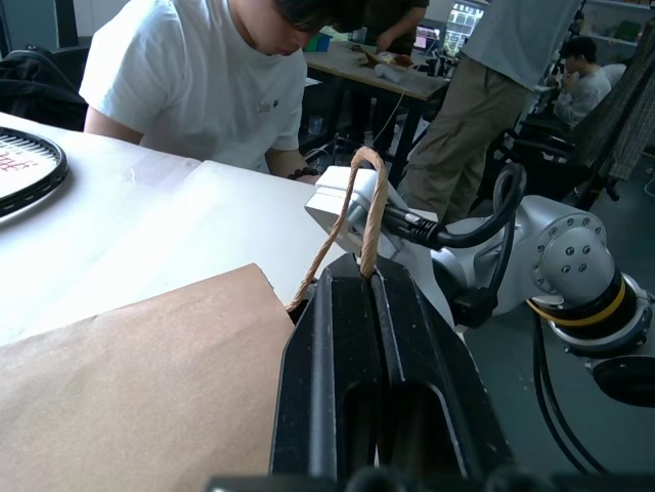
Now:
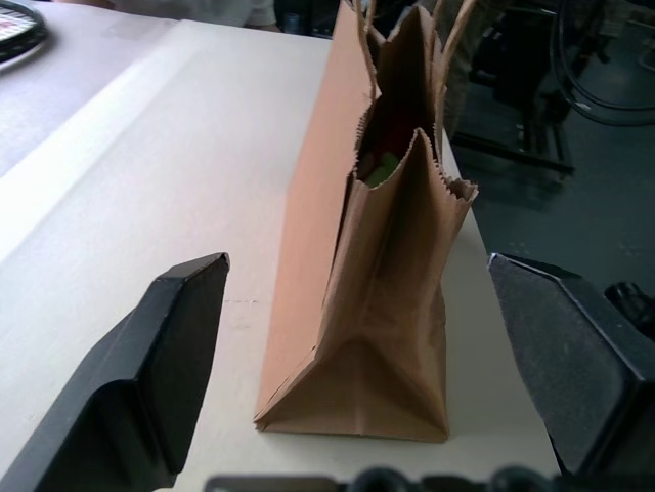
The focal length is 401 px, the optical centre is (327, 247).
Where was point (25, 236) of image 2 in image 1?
out of view
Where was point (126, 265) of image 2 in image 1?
out of view
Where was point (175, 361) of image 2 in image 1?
on the gripper
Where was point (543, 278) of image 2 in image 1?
on the gripper
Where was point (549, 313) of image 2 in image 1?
on the gripper
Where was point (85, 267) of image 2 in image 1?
out of view
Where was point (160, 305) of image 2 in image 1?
on the gripper
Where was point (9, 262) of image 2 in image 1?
out of view
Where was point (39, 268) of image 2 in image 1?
out of view
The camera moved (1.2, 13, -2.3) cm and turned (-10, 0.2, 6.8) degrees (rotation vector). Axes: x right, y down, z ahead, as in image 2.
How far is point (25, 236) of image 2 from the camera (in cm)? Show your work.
Same point in image 1: out of view, so can't triangulate
Depth ≈ 26.2 cm
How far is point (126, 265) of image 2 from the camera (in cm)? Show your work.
Same point in image 1: out of view, so can't triangulate
Depth ≈ 25.7 cm
